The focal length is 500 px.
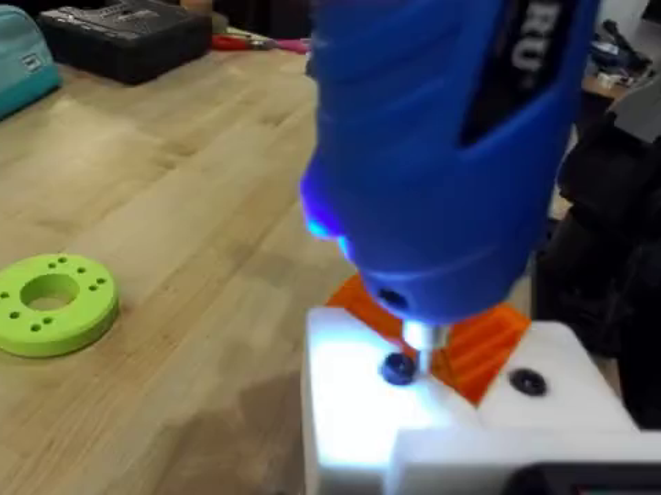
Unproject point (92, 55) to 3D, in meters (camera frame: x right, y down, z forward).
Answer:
(-0.329, -0.266, 0.671)

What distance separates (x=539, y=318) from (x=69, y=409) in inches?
14.82

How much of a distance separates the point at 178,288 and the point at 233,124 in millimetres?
323

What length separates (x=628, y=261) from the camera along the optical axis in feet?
1.457

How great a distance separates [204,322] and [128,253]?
0.332 feet

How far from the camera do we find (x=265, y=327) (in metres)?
0.378

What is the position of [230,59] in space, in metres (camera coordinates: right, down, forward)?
(-0.170, -0.320, 0.845)

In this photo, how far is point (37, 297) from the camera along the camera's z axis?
34.6 centimetres

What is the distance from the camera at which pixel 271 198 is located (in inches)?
20.67

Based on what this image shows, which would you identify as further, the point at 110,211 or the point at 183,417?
the point at 110,211

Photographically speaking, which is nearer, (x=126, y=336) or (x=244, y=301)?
(x=126, y=336)

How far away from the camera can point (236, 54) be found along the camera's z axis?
87.7cm

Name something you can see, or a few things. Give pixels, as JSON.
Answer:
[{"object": "screw", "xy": [401, 367]}]

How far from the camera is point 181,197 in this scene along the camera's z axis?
1.616 ft

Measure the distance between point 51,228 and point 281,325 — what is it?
0.716 ft

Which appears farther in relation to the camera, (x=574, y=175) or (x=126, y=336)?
(x=574, y=175)

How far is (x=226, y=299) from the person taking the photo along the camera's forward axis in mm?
393

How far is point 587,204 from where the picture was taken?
1.448 feet
